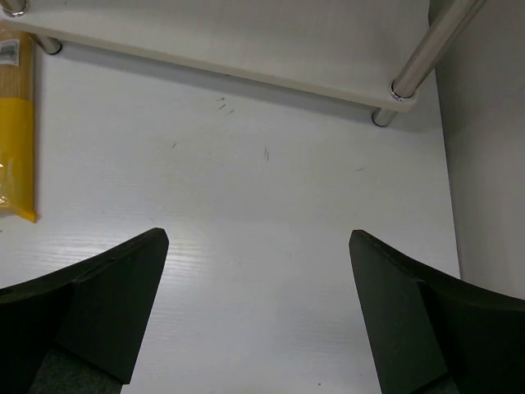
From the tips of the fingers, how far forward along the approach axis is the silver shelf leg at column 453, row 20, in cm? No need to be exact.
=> 19 centimeters.
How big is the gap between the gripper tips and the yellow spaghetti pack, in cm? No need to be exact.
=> 36 centimeters.
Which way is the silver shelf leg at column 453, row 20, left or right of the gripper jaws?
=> Right.
